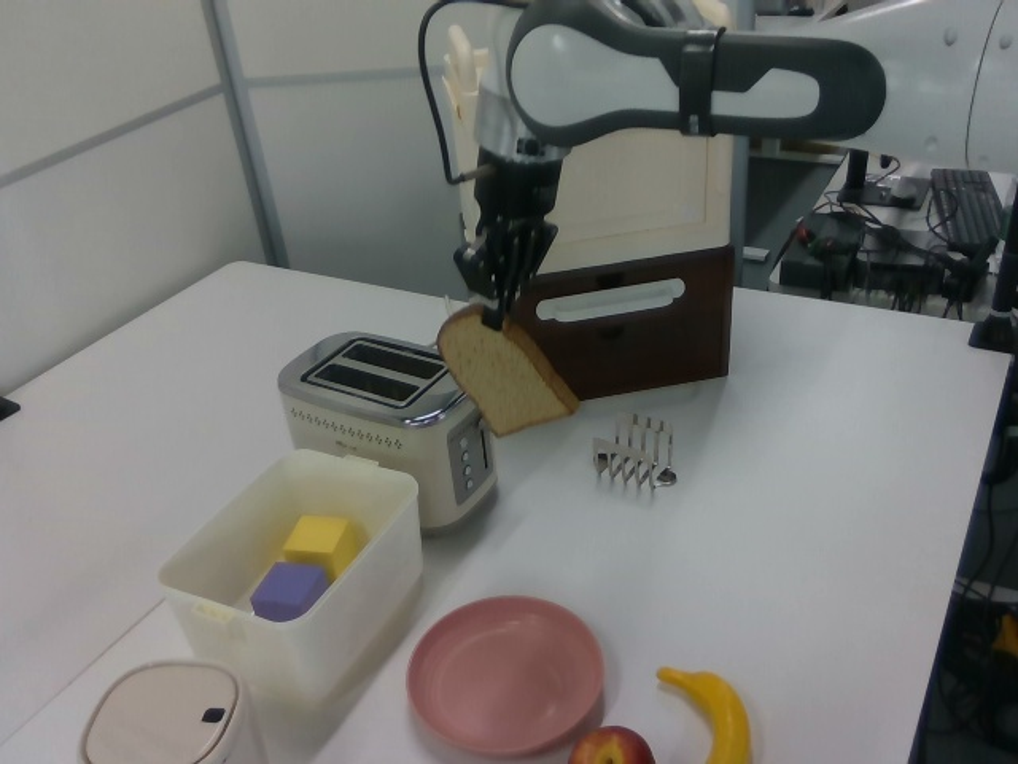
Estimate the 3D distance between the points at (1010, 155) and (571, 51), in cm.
28.2
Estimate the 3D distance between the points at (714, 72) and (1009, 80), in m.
0.17
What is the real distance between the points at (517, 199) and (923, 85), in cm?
34.9
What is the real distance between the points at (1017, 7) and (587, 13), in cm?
26.0
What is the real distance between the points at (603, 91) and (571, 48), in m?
0.04
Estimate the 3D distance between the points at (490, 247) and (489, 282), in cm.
3.4
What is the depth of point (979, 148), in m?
0.59
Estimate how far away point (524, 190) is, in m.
0.83
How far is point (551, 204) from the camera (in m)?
0.86
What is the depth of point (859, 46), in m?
0.59
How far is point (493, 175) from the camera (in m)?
0.83
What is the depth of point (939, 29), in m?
0.59
